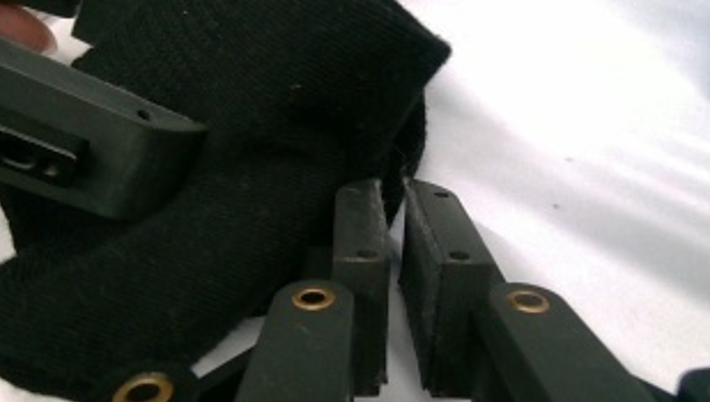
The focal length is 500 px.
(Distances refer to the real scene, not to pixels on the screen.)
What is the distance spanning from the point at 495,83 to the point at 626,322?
67mm

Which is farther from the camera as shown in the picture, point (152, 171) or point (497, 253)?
point (497, 253)

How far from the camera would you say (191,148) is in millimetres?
94

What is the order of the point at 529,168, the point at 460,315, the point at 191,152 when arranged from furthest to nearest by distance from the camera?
the point at 529,168, the point at 191,152, the point at 460,315

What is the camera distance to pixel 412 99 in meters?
0.106

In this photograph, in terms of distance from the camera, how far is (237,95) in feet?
0.316

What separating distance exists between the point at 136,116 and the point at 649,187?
107mm

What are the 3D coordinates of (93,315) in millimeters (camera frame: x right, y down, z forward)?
(-48, 21, 91)

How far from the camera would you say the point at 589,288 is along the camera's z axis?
103 millimetres

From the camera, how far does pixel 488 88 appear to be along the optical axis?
13.3 centimetres

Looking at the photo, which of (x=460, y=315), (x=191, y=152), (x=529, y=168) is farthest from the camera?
(x=529, y=168)

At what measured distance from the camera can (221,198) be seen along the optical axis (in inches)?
3.79

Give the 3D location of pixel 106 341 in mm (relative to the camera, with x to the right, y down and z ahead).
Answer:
(-46, 26, 91)

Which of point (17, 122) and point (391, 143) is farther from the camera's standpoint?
point (391, 143)

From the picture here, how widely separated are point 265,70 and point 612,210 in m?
0.080

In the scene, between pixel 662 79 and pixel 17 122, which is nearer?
pixel 17 122

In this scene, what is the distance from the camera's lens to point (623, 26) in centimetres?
13.5

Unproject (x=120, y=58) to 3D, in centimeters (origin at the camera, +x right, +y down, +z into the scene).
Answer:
(-4.9, -3.0, 10.4)

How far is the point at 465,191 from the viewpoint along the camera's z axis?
119 mm

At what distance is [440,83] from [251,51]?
5.9cm

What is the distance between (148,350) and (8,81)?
5.2 centimetres

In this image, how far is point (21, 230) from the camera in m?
0.099
